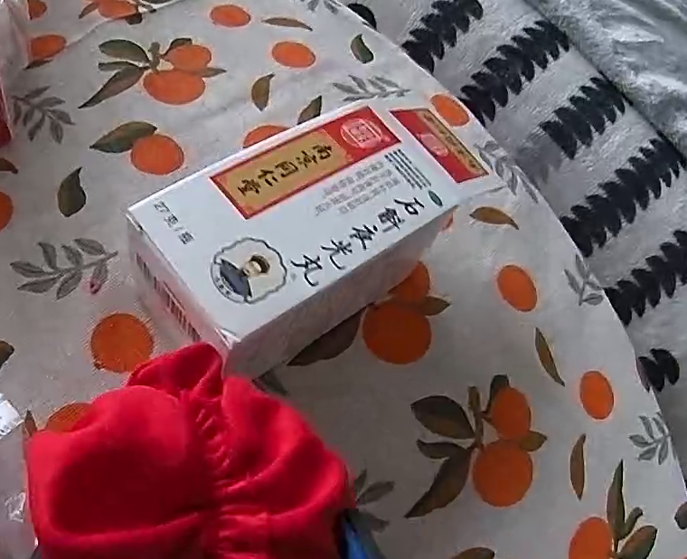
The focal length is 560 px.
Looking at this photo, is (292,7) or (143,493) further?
(292,7)

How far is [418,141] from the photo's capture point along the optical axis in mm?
183

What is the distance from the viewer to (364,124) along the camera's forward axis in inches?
6.90

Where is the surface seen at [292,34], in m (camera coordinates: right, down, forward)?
(-0.019, -0.124, 0.262)

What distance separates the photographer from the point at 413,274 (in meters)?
0.21

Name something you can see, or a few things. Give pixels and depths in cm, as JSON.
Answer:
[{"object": "white medicine box", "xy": [298, 225], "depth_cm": 15.0}, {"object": "crumpled red knit cloth", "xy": [190, 515], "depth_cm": 9.3}]

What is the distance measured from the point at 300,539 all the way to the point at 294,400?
0.08m

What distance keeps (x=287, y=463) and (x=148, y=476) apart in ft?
0.09

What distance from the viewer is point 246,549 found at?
9.4 cm

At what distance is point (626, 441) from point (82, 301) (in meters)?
0.22

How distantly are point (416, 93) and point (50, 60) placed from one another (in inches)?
6.75

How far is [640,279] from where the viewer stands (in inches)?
11.62

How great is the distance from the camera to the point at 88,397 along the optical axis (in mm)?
157

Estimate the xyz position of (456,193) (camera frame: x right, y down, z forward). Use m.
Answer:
(0.037, -0.028, 0.176)

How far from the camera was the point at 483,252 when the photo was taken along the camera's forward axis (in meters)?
0.23

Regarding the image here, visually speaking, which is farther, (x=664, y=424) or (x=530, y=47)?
(x=530, y=47)

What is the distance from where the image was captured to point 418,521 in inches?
6.74

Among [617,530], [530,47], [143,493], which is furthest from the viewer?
[530,47]
